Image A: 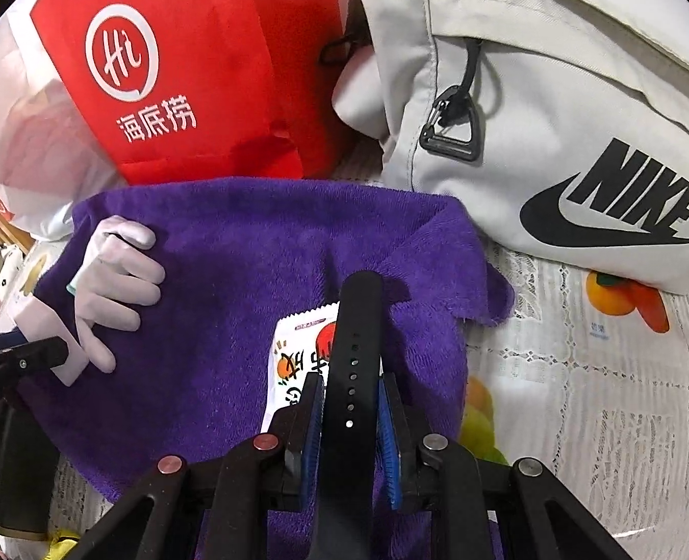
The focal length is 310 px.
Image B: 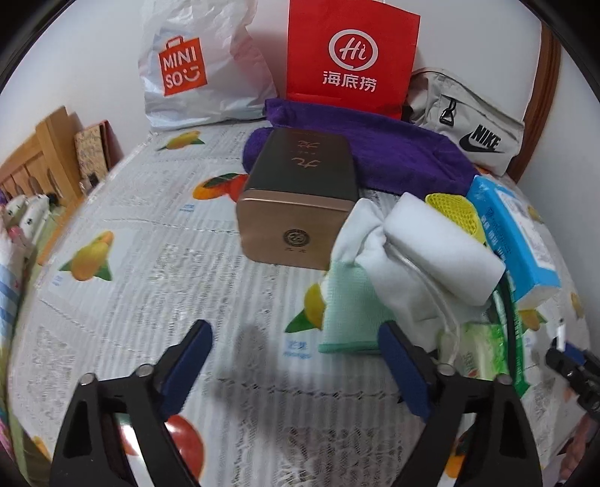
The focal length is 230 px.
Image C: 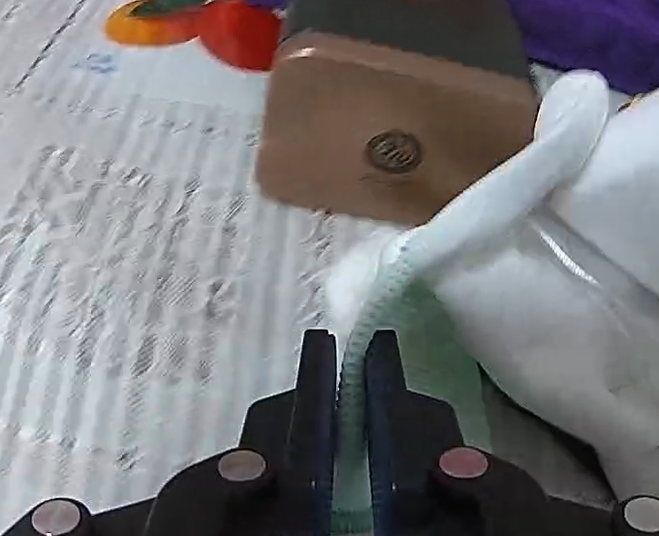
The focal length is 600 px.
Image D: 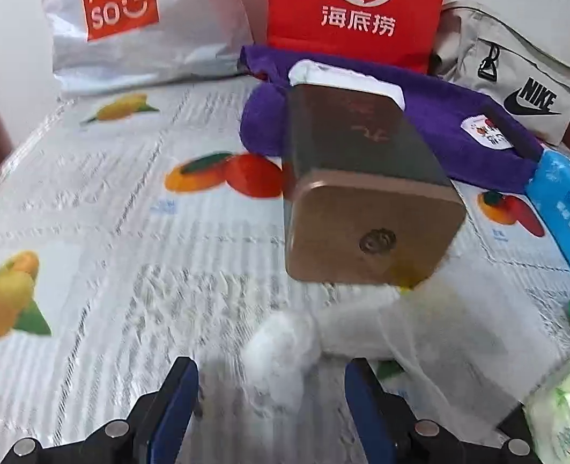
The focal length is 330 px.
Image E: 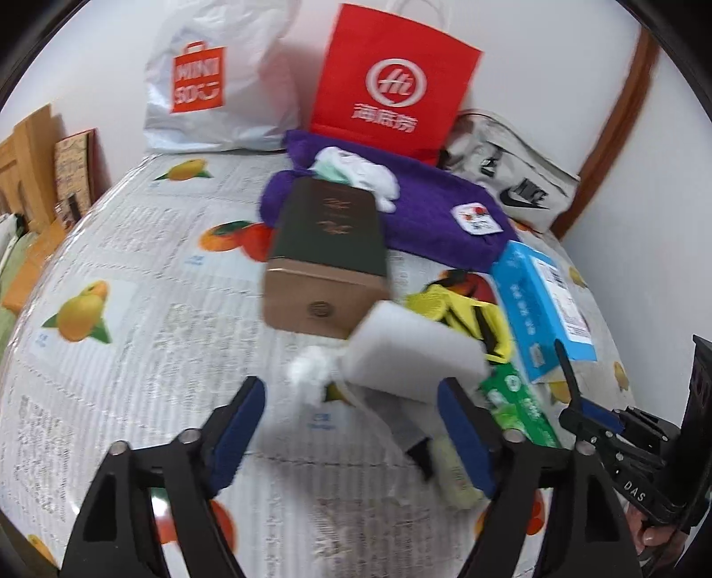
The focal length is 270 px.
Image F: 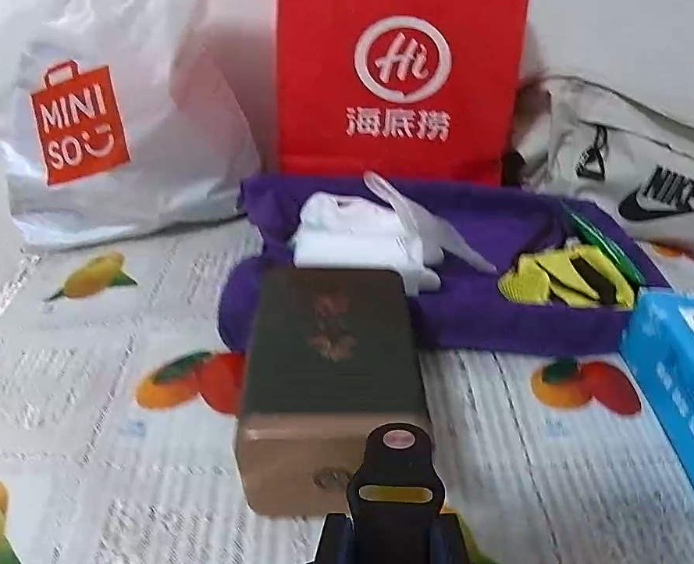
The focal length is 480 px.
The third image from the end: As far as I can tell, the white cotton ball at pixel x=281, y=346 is 13 centimeters from the camera.
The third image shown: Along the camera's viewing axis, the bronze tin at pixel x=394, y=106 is 16 centimeters out.
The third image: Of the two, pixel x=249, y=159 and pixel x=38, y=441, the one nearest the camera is pixel x=38, y=441.
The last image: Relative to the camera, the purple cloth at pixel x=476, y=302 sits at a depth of 29 centimeters.
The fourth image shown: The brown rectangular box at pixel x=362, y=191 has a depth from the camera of 13 centimeters.
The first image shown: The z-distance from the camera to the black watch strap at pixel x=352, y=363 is 12 centimeters.
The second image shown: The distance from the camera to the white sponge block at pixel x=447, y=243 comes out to 11 centimeters.
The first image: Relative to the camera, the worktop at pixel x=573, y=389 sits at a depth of 13 centimeters.
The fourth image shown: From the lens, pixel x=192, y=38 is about 31 centimeters away.
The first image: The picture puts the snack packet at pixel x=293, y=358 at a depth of 15 centimeters.
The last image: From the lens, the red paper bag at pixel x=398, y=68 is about 42 centimeters away.
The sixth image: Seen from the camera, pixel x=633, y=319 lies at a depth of 30 centimeters.
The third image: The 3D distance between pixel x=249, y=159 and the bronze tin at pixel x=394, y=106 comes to 6 centimeters.
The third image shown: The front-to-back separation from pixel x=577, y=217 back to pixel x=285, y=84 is 4 centimeters.
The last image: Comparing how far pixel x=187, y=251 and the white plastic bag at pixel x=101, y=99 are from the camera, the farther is pixel x=187, y=251.
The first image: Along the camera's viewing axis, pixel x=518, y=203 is 15 centimeters out.
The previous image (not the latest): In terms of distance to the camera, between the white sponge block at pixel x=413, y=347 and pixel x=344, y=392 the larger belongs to pixel x=344, y=392.
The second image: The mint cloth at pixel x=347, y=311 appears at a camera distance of 14 centimeters.
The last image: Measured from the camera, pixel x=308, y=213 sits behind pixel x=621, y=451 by 18 centimeters.
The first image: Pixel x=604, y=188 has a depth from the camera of 11 centimeters.
